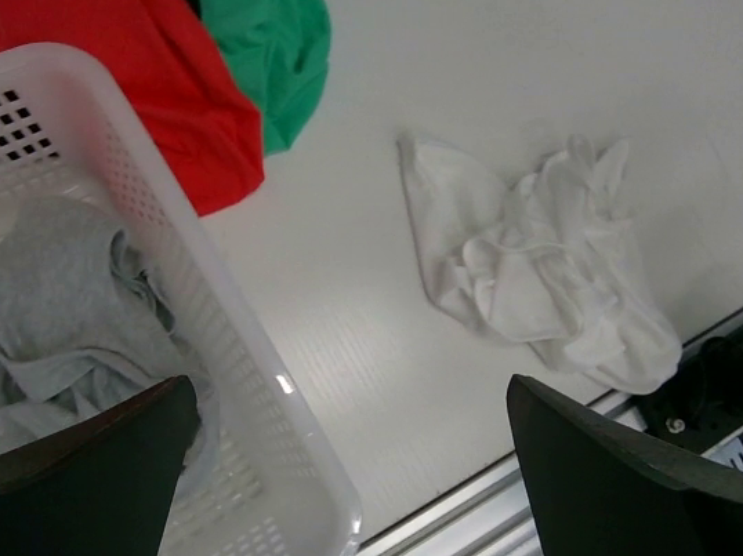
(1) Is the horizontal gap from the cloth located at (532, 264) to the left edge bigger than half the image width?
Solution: Yes.
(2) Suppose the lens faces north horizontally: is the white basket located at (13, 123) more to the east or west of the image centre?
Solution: West.
